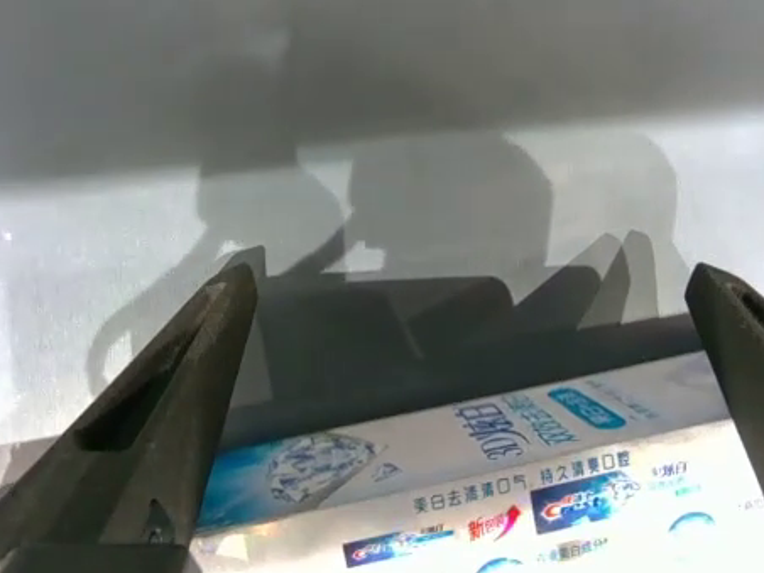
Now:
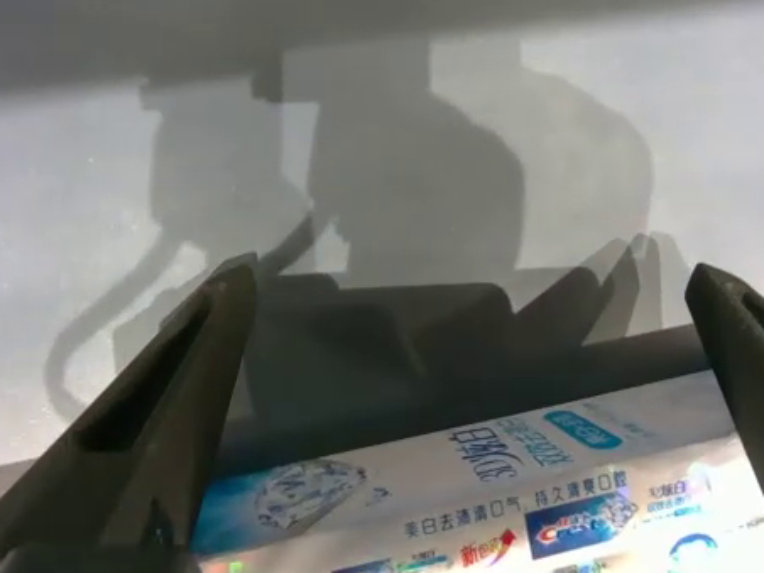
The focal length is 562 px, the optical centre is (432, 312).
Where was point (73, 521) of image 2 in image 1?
on the gripper
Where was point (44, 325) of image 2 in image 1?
[89, 314]
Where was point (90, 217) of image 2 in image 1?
[139, 214]
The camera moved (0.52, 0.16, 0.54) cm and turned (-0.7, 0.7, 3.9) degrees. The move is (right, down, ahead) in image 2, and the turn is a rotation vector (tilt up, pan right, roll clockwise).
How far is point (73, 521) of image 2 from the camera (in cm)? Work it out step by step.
Same point in image 1: it moves with the camera, so can't triangulate
Estimated depth ~ 6.8 cm
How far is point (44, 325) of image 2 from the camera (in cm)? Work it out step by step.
Same point in image 1: (89, 314)
Lens distortion: small
With the camera's turn undone = (89, 314) rotated by (0.7, -0.7, -3.9) degrees = (80, 331)
Parallax in x = 80 - 44 = 36 px
Pixels from centre = 80 - 432 = -352 px
Depth = (focal length * move right - pixels from centre * move ahead) / parallax = (562 * 0.52 - (-352) * 0.54) / 36 = (292.24 - (-190.08)) / 36 = 482.32 / 36 = 13.4 cm
